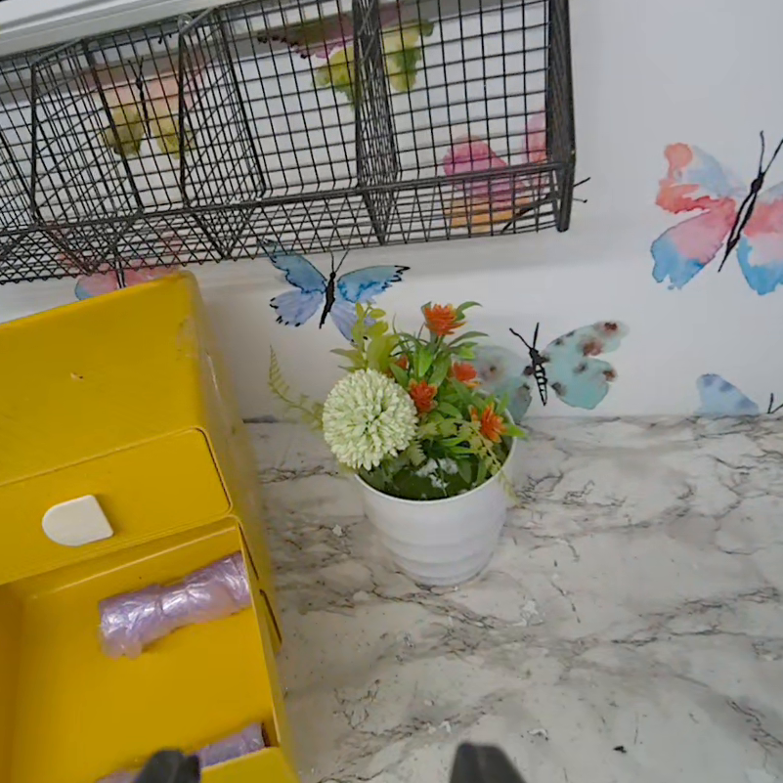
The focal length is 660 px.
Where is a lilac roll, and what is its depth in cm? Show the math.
Pixel: (142, 614)
Edge pixels: (101, 634), (248, 583)
Size in the image = √((248 − 101)² + (634 − 583)²) = 156 px
True size ≈ 10.2 cm
Depth = focal length × true size / size in the image = 660 × 10.2 / 156 = 43.2 cm
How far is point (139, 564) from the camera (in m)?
0.49
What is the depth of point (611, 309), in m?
0.57
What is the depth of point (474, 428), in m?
0.44
